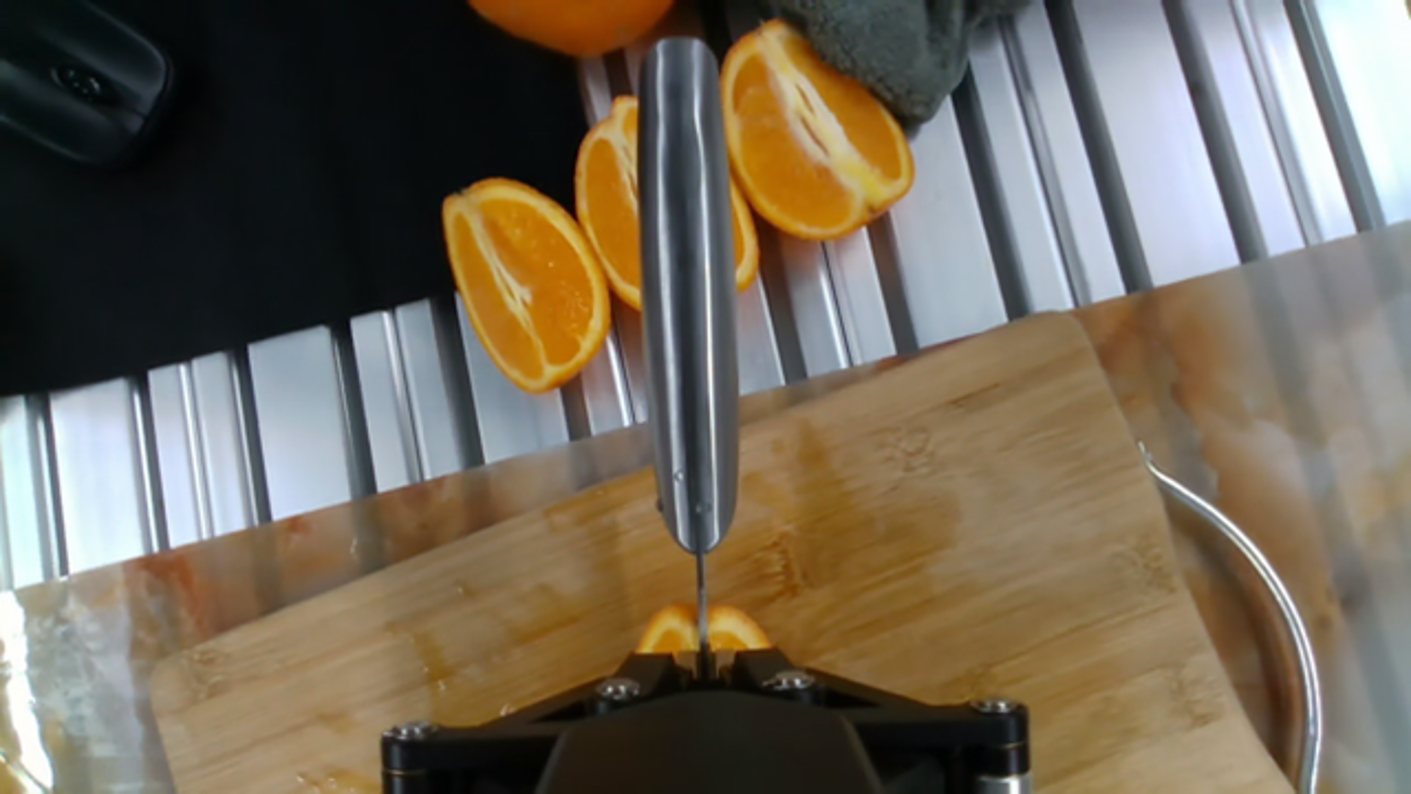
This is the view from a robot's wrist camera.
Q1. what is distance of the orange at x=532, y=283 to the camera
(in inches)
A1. 13.2 in

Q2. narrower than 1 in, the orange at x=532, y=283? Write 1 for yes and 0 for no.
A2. 0

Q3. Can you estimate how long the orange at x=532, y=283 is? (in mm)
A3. 73 mm

